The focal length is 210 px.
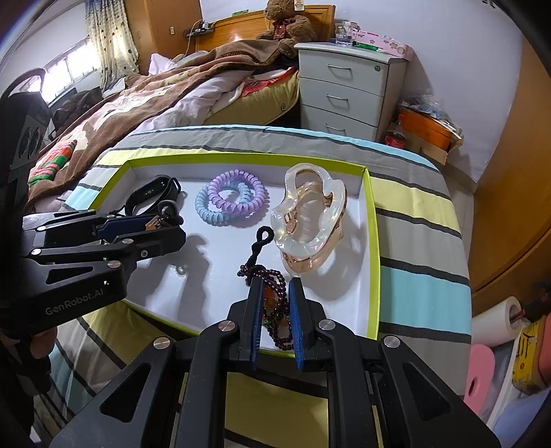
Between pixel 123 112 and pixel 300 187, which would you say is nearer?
pixel 300 187

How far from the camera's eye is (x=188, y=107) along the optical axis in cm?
53.7

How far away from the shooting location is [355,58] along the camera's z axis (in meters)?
0.539

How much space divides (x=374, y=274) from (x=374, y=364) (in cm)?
6.2

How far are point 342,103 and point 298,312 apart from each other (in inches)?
35.13

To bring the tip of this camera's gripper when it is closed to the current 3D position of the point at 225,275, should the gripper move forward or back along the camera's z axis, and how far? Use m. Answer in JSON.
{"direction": "forward", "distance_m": 0.021}

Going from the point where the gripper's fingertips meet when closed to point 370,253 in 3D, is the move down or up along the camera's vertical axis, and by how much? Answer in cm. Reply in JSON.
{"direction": "up", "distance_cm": 2.2}

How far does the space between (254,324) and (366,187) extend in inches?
5.30

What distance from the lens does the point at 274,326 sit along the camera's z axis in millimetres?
115

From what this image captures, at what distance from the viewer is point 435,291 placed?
5.00 inches

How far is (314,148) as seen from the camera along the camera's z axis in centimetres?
23.5

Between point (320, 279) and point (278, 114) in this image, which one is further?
point (278, 114)

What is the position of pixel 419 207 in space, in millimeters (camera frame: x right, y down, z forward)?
(146, -24, 175)

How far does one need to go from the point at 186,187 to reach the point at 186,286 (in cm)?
11.2

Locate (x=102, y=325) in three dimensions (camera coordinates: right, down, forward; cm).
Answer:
(-15.0, 8.3, 12.6)

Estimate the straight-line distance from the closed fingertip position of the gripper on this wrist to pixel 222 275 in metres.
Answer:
0.044

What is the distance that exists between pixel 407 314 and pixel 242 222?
0.150 meters

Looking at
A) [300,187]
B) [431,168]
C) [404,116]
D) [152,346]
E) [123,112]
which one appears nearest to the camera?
[152,346]

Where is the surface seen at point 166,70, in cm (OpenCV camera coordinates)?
(-81.4, -121.4, 110.2)

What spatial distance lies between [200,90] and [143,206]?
59.6 centimetres

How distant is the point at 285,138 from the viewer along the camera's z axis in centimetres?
25.3

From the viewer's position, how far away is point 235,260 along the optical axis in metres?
0.157

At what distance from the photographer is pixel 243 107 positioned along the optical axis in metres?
0.708

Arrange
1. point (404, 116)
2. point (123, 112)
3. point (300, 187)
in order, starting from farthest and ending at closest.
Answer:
point (404, 116), point (123, 112), point (300, 187)

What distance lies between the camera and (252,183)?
192mm

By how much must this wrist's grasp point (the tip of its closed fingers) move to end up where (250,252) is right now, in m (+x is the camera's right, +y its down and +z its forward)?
(-0.019, -0.021, 0.031)

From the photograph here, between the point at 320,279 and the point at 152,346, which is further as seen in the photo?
the point at 320,279
